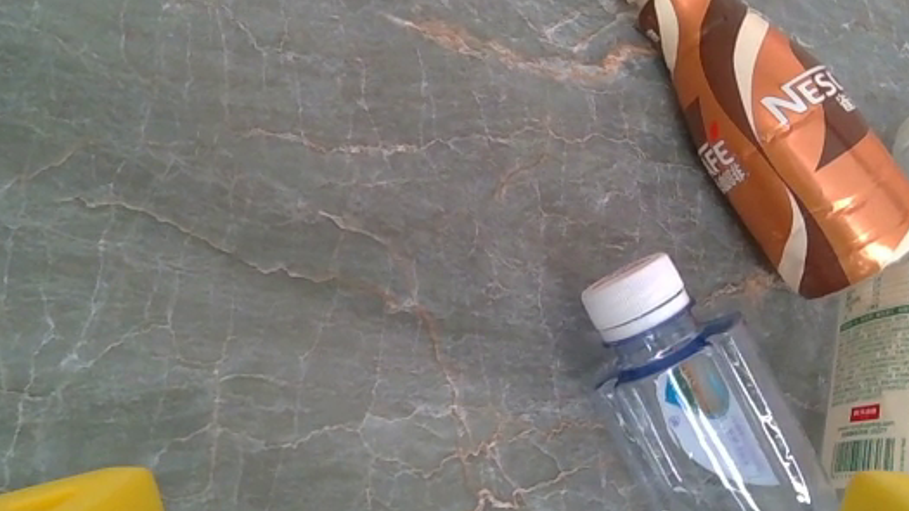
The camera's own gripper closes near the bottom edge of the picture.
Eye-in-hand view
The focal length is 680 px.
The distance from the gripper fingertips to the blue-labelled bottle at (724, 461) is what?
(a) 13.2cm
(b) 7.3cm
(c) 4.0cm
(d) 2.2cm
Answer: (a)
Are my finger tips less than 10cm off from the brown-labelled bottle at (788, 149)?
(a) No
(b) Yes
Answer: (a)
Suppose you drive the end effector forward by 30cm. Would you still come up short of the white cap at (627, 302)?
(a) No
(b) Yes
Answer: (a)
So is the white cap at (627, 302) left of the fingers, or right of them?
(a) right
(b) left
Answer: (a)
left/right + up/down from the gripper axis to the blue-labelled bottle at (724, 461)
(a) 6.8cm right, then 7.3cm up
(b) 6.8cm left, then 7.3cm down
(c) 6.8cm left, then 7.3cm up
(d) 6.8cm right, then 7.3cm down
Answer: (d)
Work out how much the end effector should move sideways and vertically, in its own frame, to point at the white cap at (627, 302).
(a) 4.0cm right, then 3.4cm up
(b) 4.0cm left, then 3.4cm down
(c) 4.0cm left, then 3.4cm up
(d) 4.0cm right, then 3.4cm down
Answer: (d)
